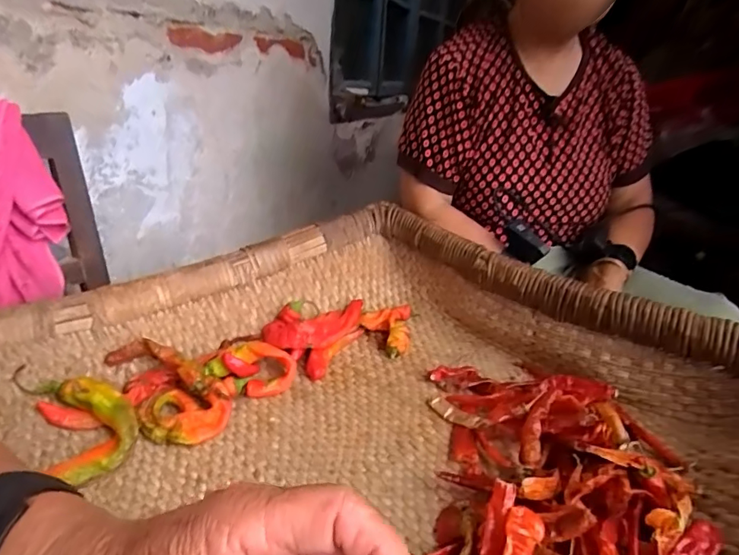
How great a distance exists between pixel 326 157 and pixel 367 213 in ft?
2.730

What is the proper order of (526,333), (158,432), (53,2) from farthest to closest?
(53,2) → (526,333) → (158,432)

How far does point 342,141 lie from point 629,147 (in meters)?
0.895

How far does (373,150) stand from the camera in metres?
1.640

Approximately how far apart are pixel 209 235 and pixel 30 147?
0.470 m

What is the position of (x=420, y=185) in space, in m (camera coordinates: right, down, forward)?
(0.081, -0.147, 0.767)

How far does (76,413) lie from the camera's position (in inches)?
15.99

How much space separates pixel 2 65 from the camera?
2.052 feet

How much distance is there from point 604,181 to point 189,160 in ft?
2.535

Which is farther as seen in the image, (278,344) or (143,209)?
(143,209)

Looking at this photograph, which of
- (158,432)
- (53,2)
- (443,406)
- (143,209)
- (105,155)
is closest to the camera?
(158,432)

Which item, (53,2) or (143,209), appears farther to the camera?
(143,209)

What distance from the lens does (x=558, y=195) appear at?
75.9 centimetres

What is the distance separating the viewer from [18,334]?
0.425 m

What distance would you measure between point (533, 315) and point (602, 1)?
0.429 metres

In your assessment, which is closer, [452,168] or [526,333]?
[526,333]

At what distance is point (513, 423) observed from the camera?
1.402 ft

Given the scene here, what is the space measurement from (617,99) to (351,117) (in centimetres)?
90.4

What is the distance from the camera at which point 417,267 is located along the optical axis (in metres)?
0.665

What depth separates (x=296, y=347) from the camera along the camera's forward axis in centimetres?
51.1

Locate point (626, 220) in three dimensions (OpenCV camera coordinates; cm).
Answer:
(43.2, -9.6, 82.1)

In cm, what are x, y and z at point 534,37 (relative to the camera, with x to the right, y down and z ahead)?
(23.5, -34.3, 68.9)

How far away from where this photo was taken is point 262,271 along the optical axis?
1.885 ft
